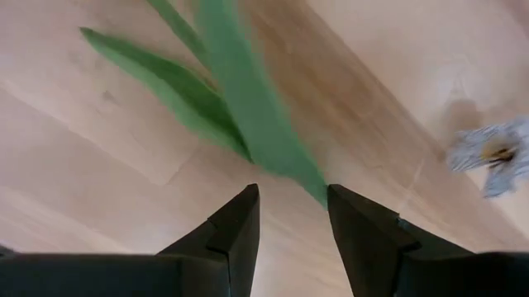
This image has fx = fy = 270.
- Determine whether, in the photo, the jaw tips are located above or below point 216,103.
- below
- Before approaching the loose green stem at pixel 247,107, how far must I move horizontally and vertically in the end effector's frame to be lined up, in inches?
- left by 0.7 inches, up by 1.4 inches
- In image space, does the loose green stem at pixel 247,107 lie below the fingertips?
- no
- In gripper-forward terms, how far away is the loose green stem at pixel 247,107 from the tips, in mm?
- 9 millimeters
